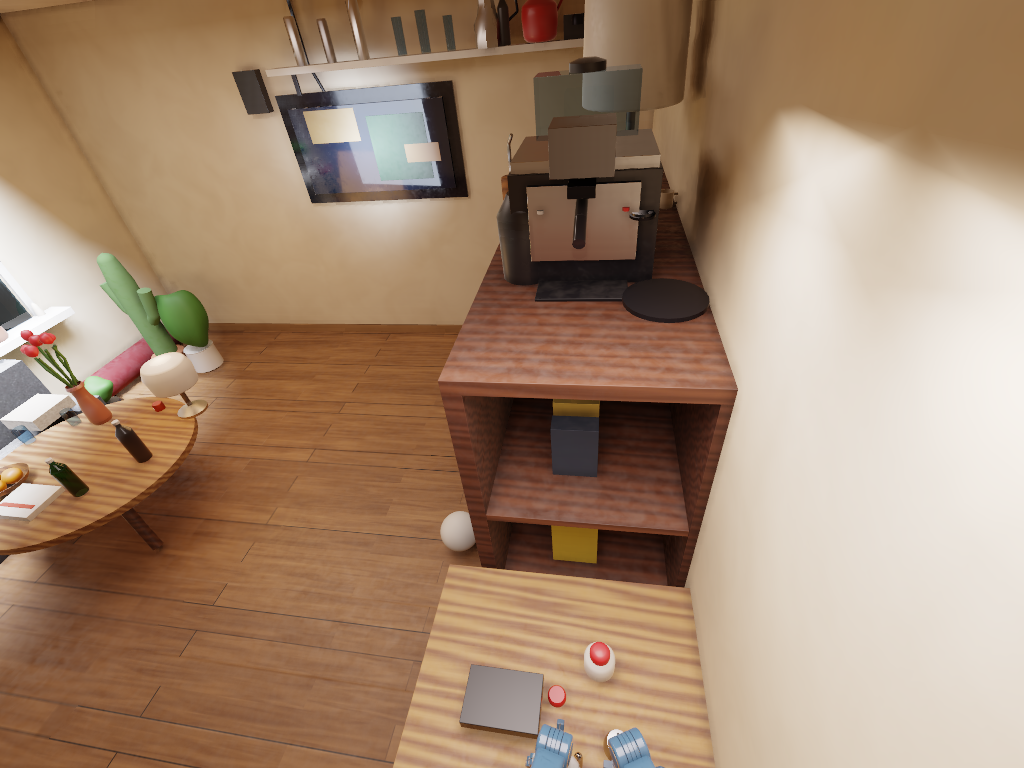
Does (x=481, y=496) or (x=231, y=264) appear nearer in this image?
(x=481, y=496)

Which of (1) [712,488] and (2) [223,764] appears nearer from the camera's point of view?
(1) [712,488]

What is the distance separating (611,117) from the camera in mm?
1290

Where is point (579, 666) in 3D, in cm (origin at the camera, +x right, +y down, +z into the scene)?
(20.6, 86.3, 143.5)

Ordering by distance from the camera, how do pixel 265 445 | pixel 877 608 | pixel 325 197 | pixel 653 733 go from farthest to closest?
pixel 325 197, pixel 265 445, pixel 653 733, pixel 877 608

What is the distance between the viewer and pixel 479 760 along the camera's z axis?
1275mm

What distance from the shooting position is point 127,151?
3.937 meters

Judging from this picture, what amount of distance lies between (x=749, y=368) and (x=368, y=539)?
7.983 feet

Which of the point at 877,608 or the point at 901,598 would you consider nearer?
the point at 901,598

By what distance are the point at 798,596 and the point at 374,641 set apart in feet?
7.069

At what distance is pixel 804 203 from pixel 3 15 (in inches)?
217.07

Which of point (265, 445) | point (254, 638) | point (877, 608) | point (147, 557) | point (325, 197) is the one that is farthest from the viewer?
point (325, 197)

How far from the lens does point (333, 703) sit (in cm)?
213.1

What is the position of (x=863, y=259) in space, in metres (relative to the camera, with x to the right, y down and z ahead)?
(0.453, -0.160, 0.605)

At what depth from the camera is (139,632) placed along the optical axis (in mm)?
2473

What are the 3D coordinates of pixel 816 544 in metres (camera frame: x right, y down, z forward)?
(0.459, 0.242, 0.709)

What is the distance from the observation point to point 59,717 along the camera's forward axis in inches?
86.05

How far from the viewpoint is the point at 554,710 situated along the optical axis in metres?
1.351

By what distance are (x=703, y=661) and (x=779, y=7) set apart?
1.621 metres

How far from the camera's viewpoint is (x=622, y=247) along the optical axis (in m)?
1.500

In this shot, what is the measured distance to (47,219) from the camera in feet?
12.357

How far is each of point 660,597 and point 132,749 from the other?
7.829ft

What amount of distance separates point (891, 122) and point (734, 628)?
3.393ft
